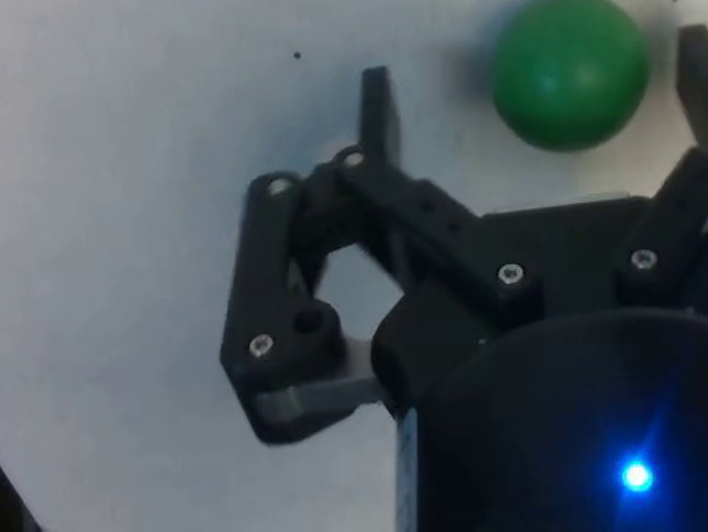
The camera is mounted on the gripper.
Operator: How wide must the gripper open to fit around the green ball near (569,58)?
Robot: 4.4cm
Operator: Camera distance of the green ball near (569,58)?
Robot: 23.1cm
